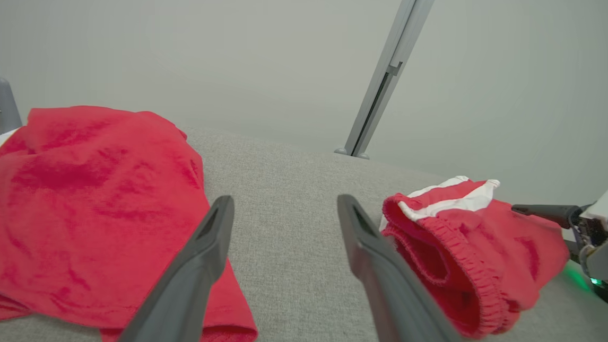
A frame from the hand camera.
depth from camera for the spot at x=80, y=320
1. 5.8 cm 2. 12.4 cm
2
Estimate, in the real 3D scene, the distance from the spot at x=37, y=1 to the spot at x=498, y=172.
1. 221.6 cm 2. 370.6 cm 3. 132.6 cm 4. 79.3 cm
3
Let me know the depth of the spot at x=37, y=1.
1. 54.1 cm 2. 5.9 cm 3. 25.8 cm 4. 12.3 cm
1
